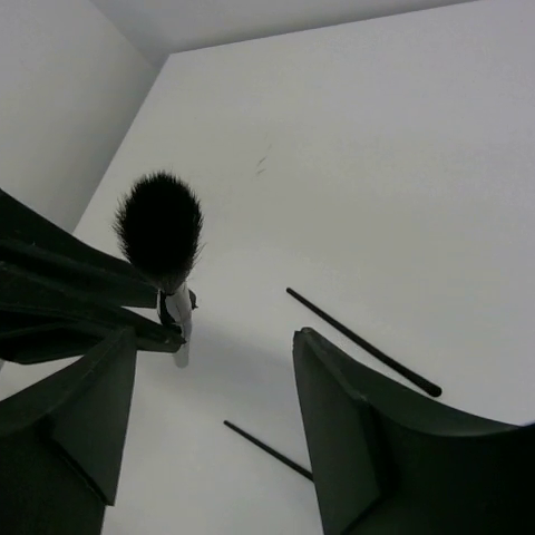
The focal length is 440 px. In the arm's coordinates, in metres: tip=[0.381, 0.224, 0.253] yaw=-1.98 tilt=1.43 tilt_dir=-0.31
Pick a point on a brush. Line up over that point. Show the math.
Brush: at (159, 214)
Spot straight below the gripper: (421, 445)
Gap right in the picture ≈ 0.030 m (measured in the arm's xy plane; from this camera angle, the point appears left of the landing spot)
Gap up in the picture ≈ 0.000 m
Picture right, in the arm's axes = (cos(yaw), sin(yaw)) = (cos(-1.98), sin(-1.98)) = (-0.398, -0.917)
Picture up, in the arm's axes = (-sin(yaw), cos(yaw)) = (0.917, -0.398)
Move = gap right · picture right + gap up · picture up = 0.030 · (-0.398, -0.917) + 0.000 · (0.917, -0.398) = (-0.012, -0.028) m
New position = tip + move = (0.381, 0.224) + (-0.012, -0.028) = (0.369, 0.196) m
Distance to move = √((-0.012)² + (-0.028)²) = 0.030 m
Already lined up (within 0.02 m)? 0.030 ≥ 0.02, so no
